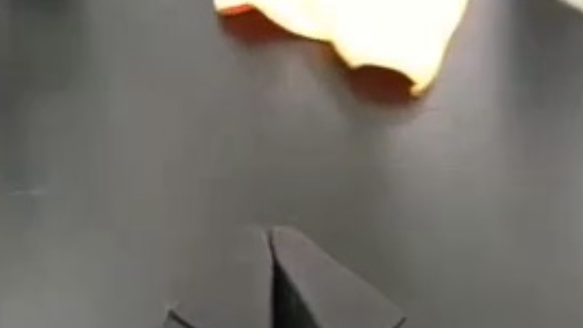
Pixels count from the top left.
The range from the camera to the spot at (x=85, y=55) is 435 mm.
The range from the camera to the spot at (x=142, y=5) is 500 mm.
The range from the camera to the spot at (x=5, y=11) is 483 mm.
The range from the camera to the spot at (x=370, y=242) is 306 mm.
The range from the camera to the spot at (x=59, y=213) is 310 mm.
